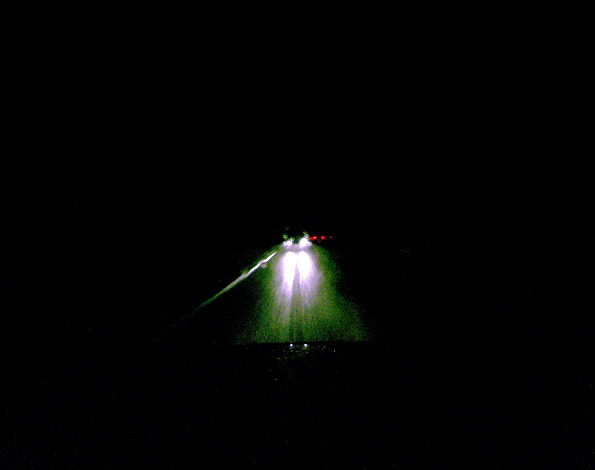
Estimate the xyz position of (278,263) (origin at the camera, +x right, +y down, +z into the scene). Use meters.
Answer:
(-1.23, 1.58, 12.56)

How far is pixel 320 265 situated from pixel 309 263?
1306 mm

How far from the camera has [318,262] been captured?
12.4m

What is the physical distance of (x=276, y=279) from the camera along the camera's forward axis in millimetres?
8083

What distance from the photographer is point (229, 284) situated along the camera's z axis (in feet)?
22.2

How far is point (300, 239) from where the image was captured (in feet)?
77.3

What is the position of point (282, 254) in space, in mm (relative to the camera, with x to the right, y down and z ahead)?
(-1476, 1512, 18481)

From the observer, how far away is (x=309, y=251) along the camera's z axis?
21.1 meters

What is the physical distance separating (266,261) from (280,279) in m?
5.55

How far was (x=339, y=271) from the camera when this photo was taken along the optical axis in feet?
30.3

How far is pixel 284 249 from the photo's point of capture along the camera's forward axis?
24.5 m

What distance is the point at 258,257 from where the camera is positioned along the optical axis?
578 inches

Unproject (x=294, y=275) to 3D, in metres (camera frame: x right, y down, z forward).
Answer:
(-0.18, 1.59, 8.77)

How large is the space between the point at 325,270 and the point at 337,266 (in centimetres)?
129

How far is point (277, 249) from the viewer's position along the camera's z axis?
22.2m
